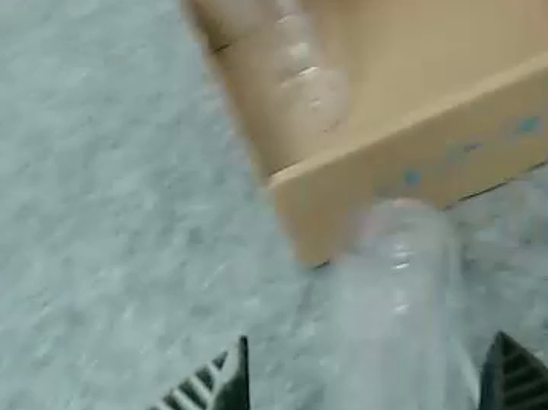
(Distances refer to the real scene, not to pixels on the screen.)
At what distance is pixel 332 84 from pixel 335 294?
0.355 feet

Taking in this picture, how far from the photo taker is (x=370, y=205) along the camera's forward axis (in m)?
0.25

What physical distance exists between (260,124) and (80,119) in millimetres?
107

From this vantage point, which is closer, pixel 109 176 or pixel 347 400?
pixel 347 400

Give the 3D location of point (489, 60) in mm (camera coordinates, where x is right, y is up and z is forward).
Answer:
(97, 65, 308)

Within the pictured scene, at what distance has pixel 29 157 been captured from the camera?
36.4 cm

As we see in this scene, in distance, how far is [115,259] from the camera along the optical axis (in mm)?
302

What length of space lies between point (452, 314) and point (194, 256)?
0.363ft

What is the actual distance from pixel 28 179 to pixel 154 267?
4.02 inches

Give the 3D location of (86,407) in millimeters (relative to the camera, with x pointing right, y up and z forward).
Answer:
(-70, -76, 261)

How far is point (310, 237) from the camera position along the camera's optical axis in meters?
0.25

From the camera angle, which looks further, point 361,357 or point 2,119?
point 2,119

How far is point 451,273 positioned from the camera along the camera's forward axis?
246 millimetres

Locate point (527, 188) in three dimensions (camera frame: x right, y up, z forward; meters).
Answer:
(0.098, 0.007, 0.260)

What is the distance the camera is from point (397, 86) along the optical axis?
1.032 ft

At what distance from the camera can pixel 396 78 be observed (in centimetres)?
31.7

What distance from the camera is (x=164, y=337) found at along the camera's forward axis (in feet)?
0.88

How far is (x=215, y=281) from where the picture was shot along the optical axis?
0.913 ft

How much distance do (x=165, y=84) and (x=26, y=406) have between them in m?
0.18

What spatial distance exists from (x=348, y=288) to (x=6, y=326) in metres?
0.15
